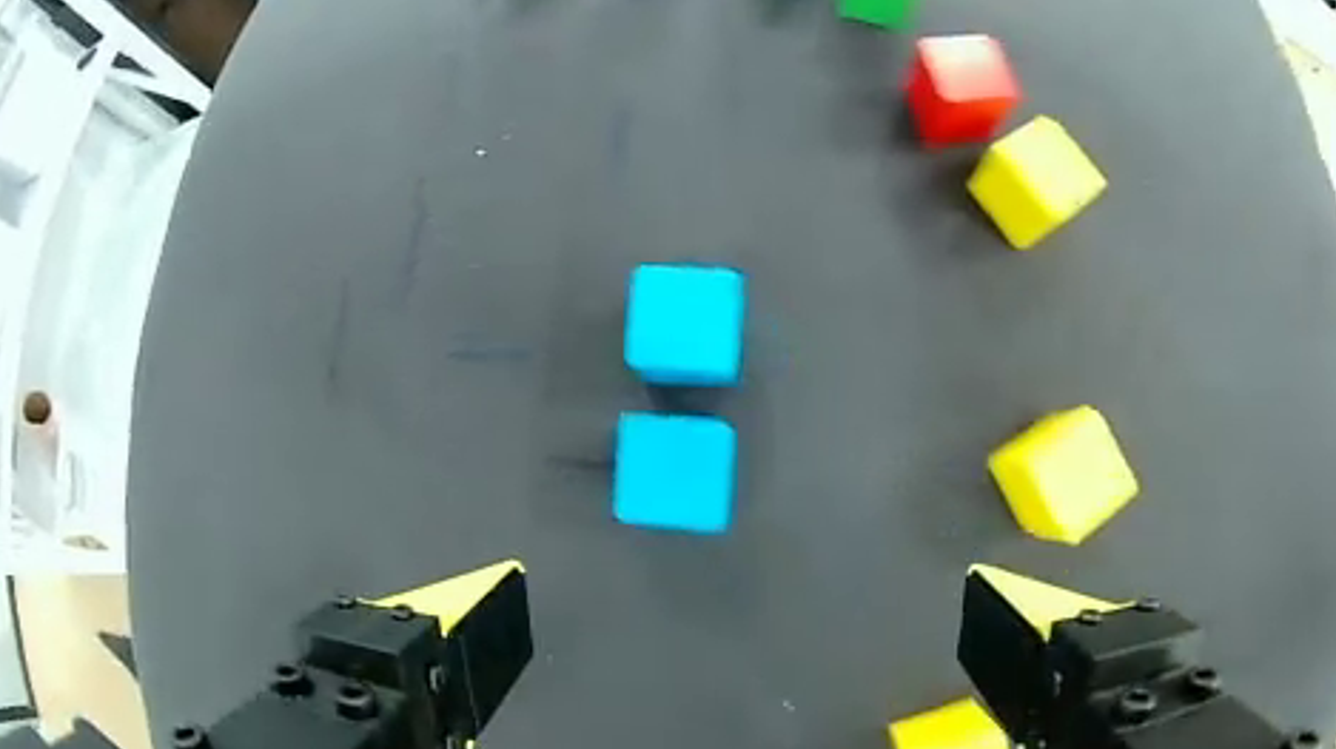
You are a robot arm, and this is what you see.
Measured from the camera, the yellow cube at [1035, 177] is 0.177 meters away.
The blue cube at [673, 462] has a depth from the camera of 0.168 meters.
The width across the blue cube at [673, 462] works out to 0.033 meters.
